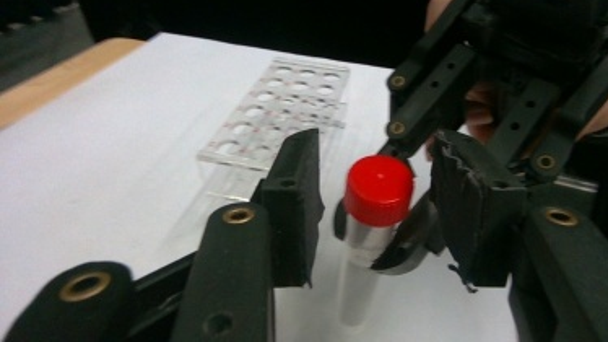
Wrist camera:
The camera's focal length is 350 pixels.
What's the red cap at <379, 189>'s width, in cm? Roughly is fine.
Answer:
2 cm
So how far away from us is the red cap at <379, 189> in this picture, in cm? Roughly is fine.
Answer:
11 cm
